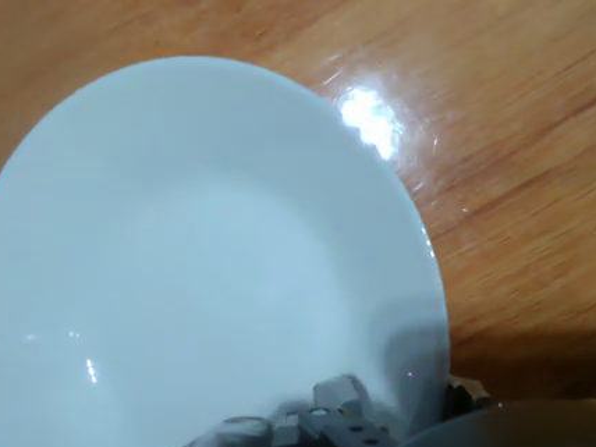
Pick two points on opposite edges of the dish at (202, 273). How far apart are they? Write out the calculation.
Real size ≈ 13.7 cm
Edge pixels: (144, 63), (221, 418)
Size in pixels = √((221 − 144)² + (418 − 63)²) = 363 px
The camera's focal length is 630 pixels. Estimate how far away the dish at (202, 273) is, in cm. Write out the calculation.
Distance = focal length × real size ÷ size in pixels = 630 × 13.7 ÷ 363 = 23.8 cm
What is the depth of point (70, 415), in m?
0.25
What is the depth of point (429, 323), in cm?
21.6
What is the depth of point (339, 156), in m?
0.22
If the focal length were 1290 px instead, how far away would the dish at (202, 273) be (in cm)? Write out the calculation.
Distance = focal length × real size ÷ size in pixels = 1290 × 13.7 ÷ 363 = 48.7 cm
